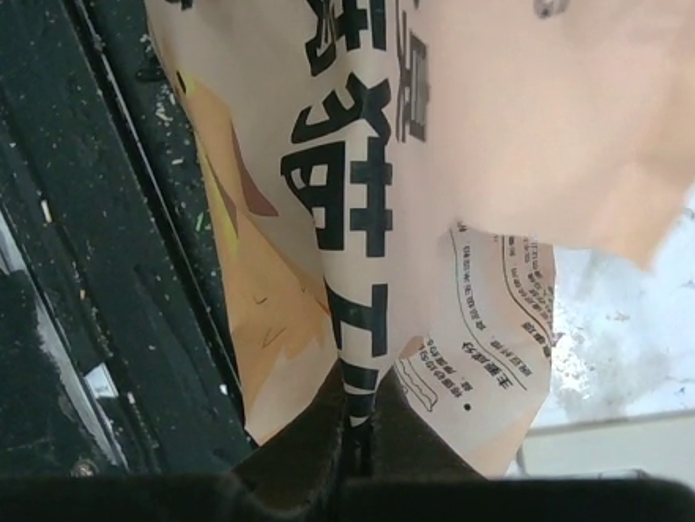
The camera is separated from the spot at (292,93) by 112 millimeters.
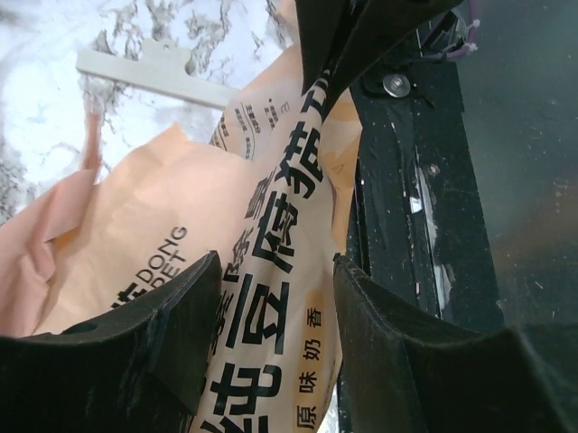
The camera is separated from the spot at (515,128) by 386 millimeters.
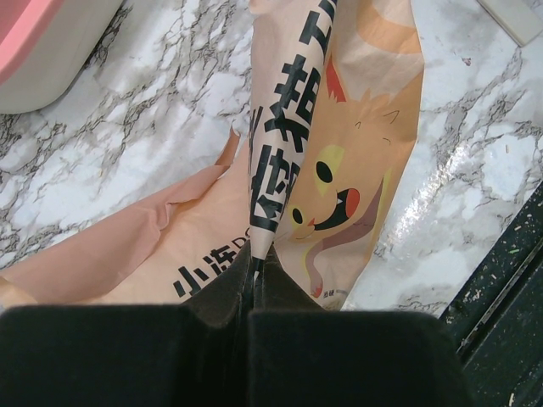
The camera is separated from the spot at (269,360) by 31 millimeters.
